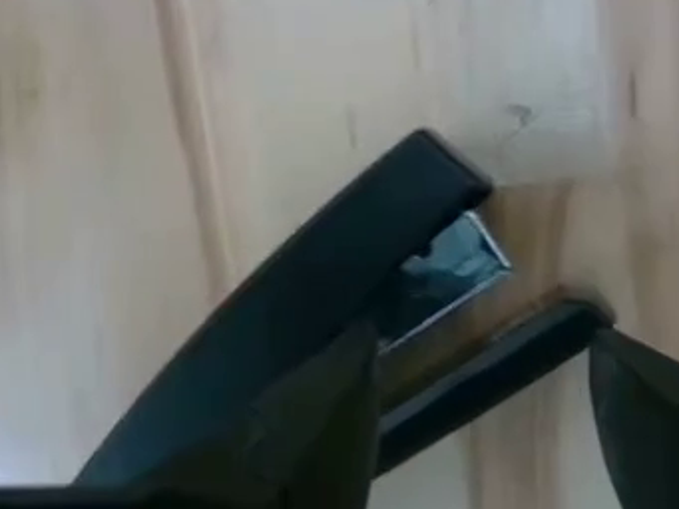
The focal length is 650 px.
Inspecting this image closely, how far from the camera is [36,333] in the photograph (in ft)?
0.660

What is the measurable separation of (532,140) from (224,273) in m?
0.091

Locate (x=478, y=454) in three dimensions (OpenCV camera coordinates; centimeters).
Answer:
(3.7, 5.3, 16.7)

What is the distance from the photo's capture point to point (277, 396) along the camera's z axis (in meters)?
0.081

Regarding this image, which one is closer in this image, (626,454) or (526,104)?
(626,454)

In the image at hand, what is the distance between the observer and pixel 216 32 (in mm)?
182

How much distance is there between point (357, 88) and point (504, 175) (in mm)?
46

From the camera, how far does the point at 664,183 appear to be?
0.497ft

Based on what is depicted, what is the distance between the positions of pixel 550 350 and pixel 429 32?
3.45 inches

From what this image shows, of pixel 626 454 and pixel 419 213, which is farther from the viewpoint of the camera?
pixel 419 213

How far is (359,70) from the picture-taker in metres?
0.172

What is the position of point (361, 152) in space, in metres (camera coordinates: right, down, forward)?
(0.006, -0.027, 0.172)

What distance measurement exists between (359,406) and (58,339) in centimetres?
13.9

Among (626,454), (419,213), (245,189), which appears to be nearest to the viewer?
(626,454)

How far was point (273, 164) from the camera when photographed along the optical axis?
179mm

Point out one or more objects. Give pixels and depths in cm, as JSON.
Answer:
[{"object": "black stapler", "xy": [427, 253], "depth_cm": 14.2}]

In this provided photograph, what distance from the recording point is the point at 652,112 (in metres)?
0.152

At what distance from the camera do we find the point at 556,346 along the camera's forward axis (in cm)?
13.7
